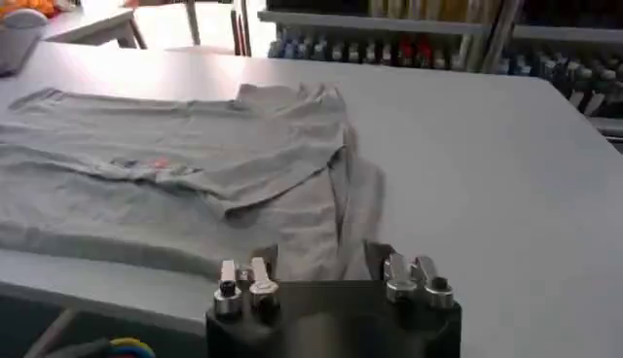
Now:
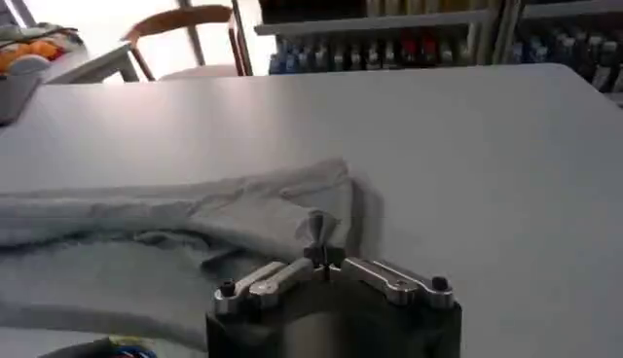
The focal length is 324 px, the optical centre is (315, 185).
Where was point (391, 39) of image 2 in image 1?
[389, 42]
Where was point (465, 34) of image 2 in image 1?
[458, 45]
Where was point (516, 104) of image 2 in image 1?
[500, 109]
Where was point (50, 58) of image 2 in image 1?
[47, 15]
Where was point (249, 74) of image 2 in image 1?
[248, 56]
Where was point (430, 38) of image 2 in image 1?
[426, 45]
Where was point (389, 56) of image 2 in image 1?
[386, 57]
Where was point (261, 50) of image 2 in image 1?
[261, 36]
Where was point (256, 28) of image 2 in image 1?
[259, 14]
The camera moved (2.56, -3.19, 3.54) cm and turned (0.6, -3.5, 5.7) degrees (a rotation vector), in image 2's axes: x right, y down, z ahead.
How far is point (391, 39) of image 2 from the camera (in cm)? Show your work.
Match in image 1: (389, 42)
Lens distortion: small
Corrected for the turn = (389, 42) rotated by (-0.6, 3.5, -5.7) degrees = (395, 36)
Disparity in x = 395 - 391 = 4 px, too small to triangulate
Estimated depth ≈ 141.9 cm
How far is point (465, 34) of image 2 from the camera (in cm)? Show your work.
Match in image 1: (458, 45)
Lens distortion: small
Corrected for the turn = (458, 45) rotated by (-0.6, 3.5, -5.7) degrees = (467, 30)
Disparity in y = 30 - 34 = -4 px, too small to triangulate
Estimated depth ≈ 137.1 cm
